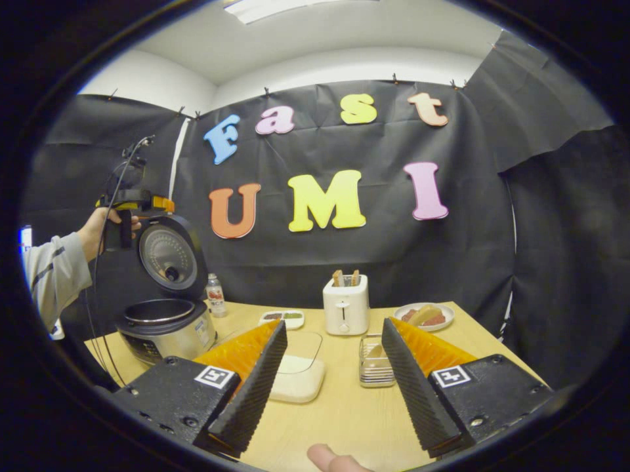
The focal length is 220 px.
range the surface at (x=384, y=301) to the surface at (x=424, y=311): 31.7 centimeters
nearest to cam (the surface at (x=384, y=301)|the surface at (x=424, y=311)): The surface at (x=424, y=311)
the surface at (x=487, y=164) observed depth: 72.5 centimeters
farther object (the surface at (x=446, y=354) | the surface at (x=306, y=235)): The surface at (x=306, y=235)
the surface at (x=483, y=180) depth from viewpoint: 73.6 centimeters
